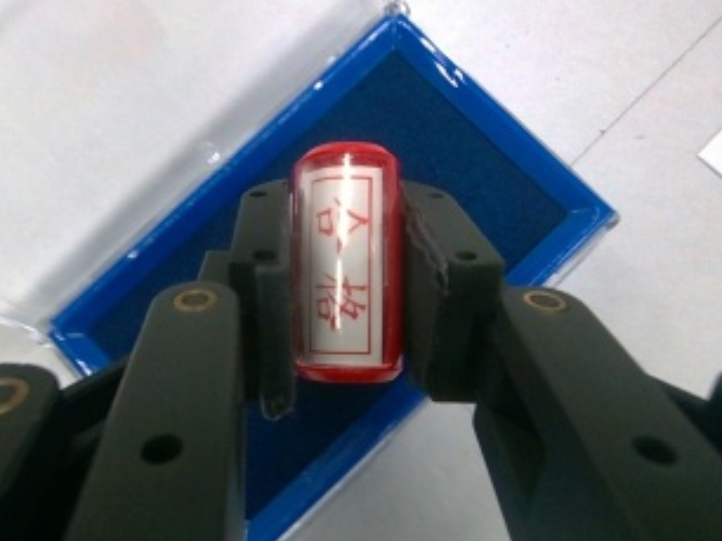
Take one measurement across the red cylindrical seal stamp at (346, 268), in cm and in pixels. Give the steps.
True size ≈ 4.8 cm
Endpoints: (346, 142), (346, 381)
Apparent size = 381 - 142 = 239 px
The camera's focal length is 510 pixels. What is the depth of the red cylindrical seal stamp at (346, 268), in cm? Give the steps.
Distance from the camera = focal length × true size / apparent size = 510 × 4.8 / 239 = 10.2 cm
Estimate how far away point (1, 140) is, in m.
0.161
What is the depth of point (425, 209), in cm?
10.1
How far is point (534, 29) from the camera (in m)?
0.158
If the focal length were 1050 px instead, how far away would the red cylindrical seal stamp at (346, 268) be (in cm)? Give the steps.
Distance from the camera = focal length × true size / apparent size = 1050 × 4.8 / 239 = 21.1 cm
